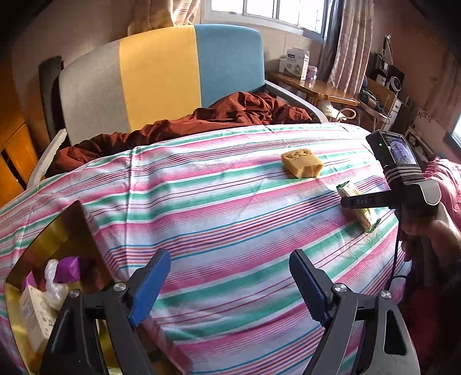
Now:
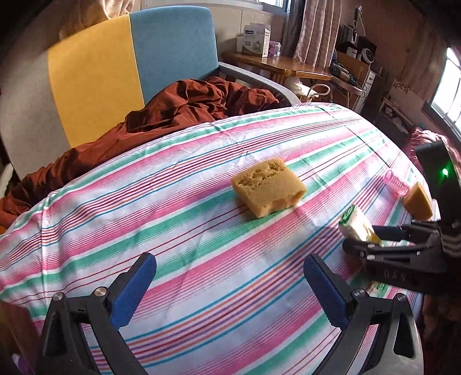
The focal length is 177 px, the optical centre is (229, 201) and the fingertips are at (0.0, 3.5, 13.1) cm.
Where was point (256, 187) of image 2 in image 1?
[295, 159]
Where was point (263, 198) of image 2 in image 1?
[299, 164]
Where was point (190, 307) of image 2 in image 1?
[254, 213]
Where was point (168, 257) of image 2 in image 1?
[243, 187]
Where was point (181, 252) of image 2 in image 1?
[251, 186]
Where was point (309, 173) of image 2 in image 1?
[327, 163]
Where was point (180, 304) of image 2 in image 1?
[249, 210]
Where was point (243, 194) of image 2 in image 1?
[288, 162]
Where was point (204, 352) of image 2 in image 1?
[260, 240]
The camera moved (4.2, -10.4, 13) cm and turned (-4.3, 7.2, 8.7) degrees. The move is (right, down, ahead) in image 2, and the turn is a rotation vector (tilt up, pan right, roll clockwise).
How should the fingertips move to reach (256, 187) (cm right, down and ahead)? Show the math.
Same point in image 1: (295, 159)
Lens distortion: too large to triangulate
Depth ≈ 19.0 cm
Right of the camera = (x - centre x) × depth / focal length = (256 - 229) × 19.0 / 177 = 2.9 cm
Down from the camera = (y - centre y) × depth / focal length = (187 - 201) × 19.0 / 177 = -1.5 cm
Offset = (right, down, depth) - fingertips = (2.9, -1.5, 19.0) - (0.0, 3.5, 13.1) = (2.9, -5.0, 5.9) cm
Between the fingers? no
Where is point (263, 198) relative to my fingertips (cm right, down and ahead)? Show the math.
Same point in image 1: (299, 164)
Lens distortion: too large to triangulate
Depth ≈ 18.1 cm
Right of the camera = (x - centre x) × depth / focal length = (263 - 229) × 18.1 / 177 = 3.5 cm
Down from the camera = (y - centre y) × depth / focal length = (198 - 201) × 18.1 / 177 = -0.3 cm
Offset = (right, down, depth) - fingertips = (3.5, -0.3, 18.1) - (0.0, 3.5, 13.1) = (3.5, -3.8, 5.0) cm
Between the fingers? no
